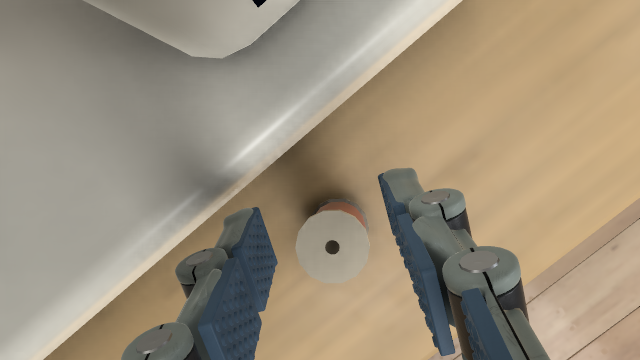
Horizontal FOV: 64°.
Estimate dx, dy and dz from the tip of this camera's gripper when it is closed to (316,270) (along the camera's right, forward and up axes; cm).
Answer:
(-0.4, 3.6, -1.5)

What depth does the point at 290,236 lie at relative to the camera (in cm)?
25.6

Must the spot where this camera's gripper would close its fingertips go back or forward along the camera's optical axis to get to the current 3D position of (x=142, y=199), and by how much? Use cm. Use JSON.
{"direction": "forward", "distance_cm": 2.4}

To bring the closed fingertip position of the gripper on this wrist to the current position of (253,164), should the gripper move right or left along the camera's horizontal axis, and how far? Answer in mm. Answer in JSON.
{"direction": "left", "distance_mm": 28}

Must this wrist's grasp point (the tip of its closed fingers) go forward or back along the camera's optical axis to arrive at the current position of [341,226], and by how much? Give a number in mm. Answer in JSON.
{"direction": "forward", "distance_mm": 34}

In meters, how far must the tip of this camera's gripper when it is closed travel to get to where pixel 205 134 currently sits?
0.062

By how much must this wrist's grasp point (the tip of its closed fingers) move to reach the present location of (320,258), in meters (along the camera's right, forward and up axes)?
(-0.002, 0.035, -0.010)

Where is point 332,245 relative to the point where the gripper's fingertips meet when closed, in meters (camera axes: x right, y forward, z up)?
(0.003, 0.052, -0.007)

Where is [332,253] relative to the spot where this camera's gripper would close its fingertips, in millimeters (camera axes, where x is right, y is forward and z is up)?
(3, 37, -8)

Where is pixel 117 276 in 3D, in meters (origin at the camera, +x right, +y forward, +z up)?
(-0.080, 0.202, -0.038)

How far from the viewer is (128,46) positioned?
0.622 ft

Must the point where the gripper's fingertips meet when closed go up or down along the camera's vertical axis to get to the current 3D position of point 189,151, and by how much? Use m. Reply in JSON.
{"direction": "up", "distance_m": 0.032}

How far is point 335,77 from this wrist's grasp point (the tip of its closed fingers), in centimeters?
6.2

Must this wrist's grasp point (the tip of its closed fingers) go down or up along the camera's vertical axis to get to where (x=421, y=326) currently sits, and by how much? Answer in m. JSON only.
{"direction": "down", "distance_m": 0.052}

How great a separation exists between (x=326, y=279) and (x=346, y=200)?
2.12 inches

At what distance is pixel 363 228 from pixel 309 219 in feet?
0.072

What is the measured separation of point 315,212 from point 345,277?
2.08 inches

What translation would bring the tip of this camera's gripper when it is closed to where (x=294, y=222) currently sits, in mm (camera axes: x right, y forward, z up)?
(-15, 86, 0)

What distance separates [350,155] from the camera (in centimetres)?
25.0

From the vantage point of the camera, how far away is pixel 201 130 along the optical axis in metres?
0.189
